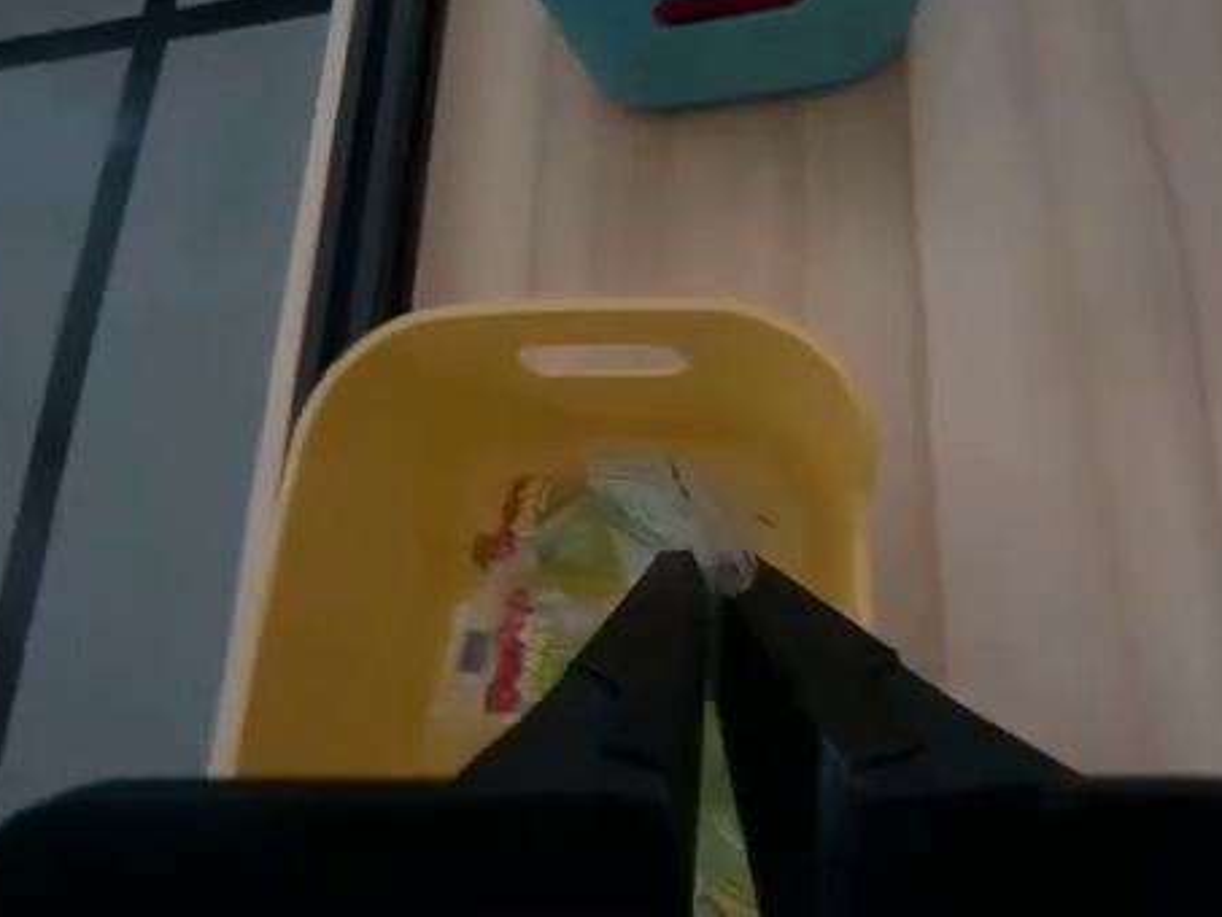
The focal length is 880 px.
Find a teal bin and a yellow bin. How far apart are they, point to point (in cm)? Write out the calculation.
Teal bin: at (710, 25), depth: about 20.0 cm
Yellow bin: at (435, 416), depth: about 18.1 cm
Gap across the image: about 10.8 cm
Depth gap = 20.0 - 18.1 = 1.9 cm
Straight-line distance = sqrt(gap across the image^2 + depth gap^2) = sqrt(10.8^2 + 1.9^2) = 11.0 cm
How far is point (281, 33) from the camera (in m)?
1.460
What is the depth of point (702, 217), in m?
0.220
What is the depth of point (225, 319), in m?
1.309
